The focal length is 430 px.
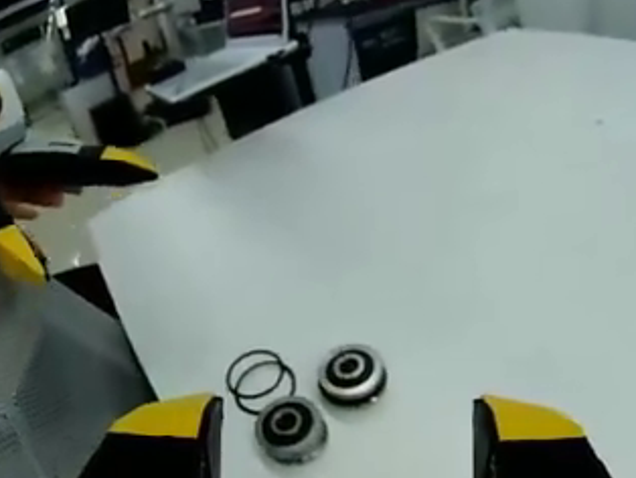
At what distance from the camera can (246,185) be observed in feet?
1.82

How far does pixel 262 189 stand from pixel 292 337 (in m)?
0.26

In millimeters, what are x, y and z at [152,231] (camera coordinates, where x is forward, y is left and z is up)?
(513, 208, 5)

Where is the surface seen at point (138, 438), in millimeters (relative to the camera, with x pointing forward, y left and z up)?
(84, 41, -46)

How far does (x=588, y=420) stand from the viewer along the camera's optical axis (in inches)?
7.91

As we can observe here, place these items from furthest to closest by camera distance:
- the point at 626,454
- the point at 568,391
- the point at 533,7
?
1. the point at 533,7
2. the point at 568,391
3. the point at 626,454

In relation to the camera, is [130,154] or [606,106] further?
[606,106]

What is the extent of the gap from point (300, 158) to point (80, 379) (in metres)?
0.41

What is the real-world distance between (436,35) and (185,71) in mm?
1402

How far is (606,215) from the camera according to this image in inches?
13.21

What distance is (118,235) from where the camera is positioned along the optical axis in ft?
1.72

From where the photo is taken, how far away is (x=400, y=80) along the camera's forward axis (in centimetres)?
80.8

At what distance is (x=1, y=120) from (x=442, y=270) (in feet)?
1.22

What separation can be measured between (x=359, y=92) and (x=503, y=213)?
0.49m

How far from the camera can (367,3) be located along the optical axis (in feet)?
7.39

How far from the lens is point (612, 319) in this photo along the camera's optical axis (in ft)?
0.82

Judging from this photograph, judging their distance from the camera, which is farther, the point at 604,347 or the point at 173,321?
the point at 173,321

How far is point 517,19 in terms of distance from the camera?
1855 millimetres

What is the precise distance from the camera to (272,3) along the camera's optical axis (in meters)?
0.72

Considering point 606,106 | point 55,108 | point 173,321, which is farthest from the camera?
point 55,108

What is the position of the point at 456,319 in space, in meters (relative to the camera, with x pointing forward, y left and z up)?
(0.298, -0.100, -0.060)

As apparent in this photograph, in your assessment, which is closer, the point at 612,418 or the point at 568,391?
the point at 612,418

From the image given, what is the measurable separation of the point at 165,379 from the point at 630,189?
469 mm
